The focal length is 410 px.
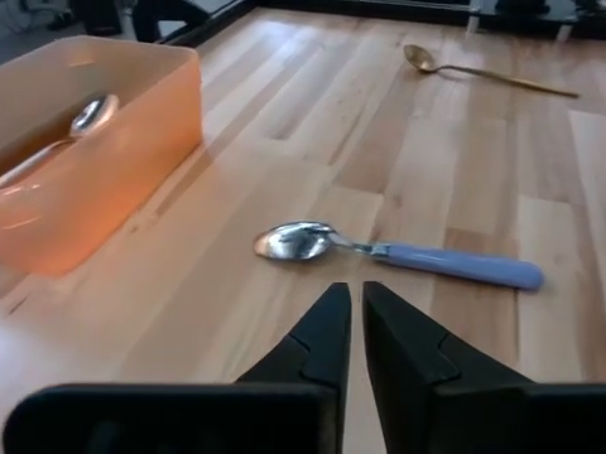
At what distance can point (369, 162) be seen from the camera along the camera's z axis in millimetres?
312

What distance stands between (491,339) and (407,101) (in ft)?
0.83

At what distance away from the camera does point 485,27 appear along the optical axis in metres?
0.51

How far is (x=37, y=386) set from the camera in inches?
7.58

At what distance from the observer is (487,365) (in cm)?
6.1

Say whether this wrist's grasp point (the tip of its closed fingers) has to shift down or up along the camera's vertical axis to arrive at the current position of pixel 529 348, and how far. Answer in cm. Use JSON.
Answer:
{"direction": "down", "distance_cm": 3.9}

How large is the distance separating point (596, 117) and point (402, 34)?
25.7 cm

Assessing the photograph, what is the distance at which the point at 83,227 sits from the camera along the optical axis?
0.793ft

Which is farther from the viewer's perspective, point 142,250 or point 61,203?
point 142,250

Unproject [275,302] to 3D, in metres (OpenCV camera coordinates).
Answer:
(-0.014, 0.040, 0.221)

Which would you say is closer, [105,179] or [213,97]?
[105,179]

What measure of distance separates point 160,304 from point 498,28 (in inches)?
20.30

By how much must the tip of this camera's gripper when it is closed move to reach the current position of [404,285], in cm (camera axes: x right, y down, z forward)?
(4.1, 1.2, 11.6)

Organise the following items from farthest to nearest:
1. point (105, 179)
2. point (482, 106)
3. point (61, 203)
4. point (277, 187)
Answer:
point (482, 106), point (277, 187), point (105, 179), point (61, 203)

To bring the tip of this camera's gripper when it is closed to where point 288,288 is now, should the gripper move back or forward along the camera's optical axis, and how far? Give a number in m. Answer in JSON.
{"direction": "forward", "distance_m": 0.118}

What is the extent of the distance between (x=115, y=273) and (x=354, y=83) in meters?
0.29

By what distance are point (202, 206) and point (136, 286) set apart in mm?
73

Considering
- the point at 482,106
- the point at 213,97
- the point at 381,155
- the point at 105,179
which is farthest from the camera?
the point at 213,97

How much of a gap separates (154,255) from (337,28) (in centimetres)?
41.7

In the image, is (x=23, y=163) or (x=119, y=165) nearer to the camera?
(x=119, y=165)

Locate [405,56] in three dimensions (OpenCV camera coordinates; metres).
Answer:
(0.110, -0.183, 0.432)

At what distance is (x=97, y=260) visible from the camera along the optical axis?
249 mm

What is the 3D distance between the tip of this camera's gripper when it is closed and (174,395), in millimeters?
79

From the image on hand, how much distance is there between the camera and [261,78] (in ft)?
1.40

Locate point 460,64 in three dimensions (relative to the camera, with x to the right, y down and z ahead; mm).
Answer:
(171, -176, 437)

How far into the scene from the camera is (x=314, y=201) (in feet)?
0.92

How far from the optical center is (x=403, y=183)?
11.47 inches
